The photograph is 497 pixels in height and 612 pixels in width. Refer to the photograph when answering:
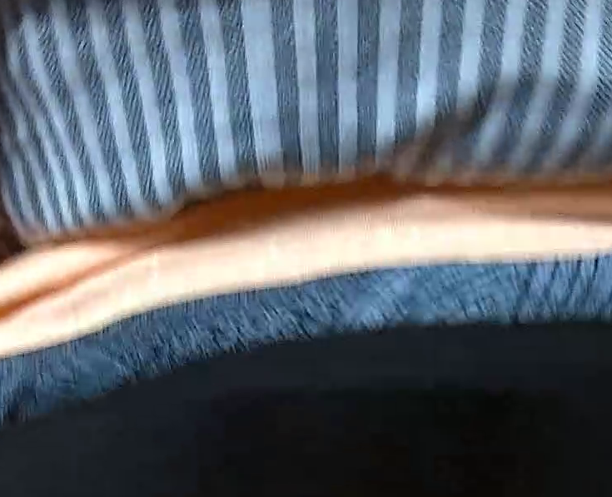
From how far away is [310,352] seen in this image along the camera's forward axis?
0.141m

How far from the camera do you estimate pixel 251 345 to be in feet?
0.471

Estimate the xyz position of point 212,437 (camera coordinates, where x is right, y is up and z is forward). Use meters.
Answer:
(-0.026, -0.051, 0.132)

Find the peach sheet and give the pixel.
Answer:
(345, 239)

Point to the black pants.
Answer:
[345,447]

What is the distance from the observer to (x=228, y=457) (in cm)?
12.9

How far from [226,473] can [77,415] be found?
5.3cm

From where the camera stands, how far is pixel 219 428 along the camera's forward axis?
0.437ft

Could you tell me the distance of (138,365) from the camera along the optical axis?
14.4 cm

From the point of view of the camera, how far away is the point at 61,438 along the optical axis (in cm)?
13.9

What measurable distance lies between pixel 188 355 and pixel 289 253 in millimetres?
44

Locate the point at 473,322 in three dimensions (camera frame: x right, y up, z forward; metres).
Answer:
(0.046, -0.019, 0.136)

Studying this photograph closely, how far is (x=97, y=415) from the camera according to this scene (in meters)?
0.140

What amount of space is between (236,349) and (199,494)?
0.042 meters

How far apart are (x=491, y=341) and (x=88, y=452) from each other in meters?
0.122

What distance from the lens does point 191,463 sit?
129 millimetres
